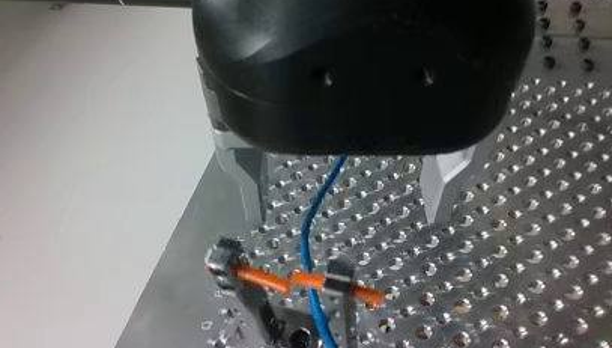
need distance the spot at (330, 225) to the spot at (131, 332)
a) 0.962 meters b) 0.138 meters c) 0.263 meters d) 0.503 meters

b) 0.138 meters

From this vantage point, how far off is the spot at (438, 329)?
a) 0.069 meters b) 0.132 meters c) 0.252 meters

c) 0.252 meters

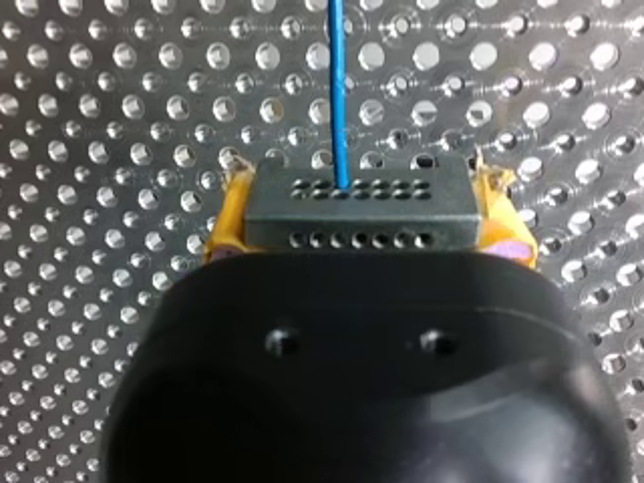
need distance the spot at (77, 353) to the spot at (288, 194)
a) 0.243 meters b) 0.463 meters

a) 0.243 meters

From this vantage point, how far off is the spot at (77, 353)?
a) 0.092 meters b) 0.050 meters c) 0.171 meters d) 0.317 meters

d) 0.317 meters

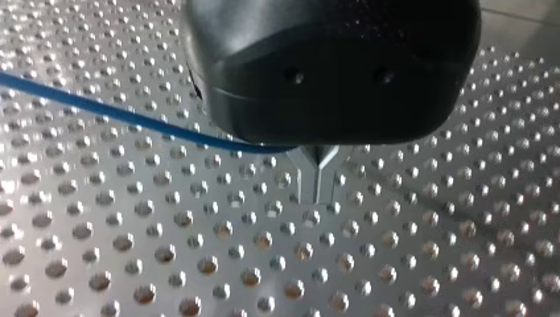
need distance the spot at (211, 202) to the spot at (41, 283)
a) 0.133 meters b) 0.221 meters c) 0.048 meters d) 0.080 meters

d) 0.080 meters

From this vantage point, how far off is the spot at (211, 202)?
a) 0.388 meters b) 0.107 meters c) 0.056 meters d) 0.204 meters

d) 0.204 meters

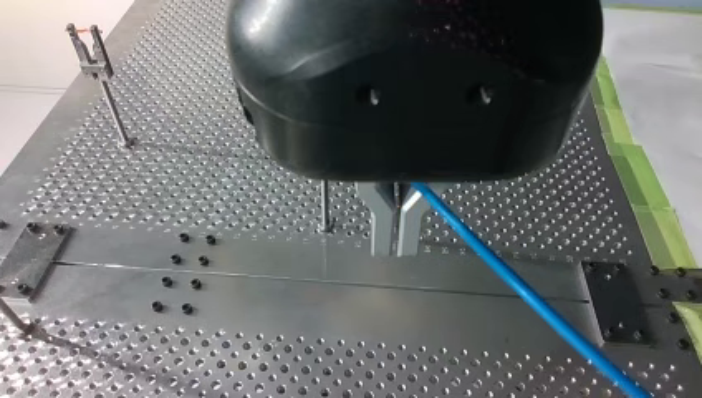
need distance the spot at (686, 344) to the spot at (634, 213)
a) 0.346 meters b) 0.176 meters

b) 0.176 meters

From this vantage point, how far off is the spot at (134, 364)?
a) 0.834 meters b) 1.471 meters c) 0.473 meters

c) 0.473 meters

